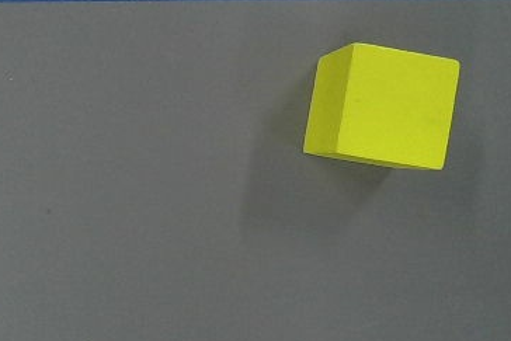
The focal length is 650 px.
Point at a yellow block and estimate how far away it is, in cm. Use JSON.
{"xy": [382, 98], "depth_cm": 28.4}
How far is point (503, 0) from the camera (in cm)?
33.8
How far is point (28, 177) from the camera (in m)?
0.323
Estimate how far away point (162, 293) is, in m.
0.329
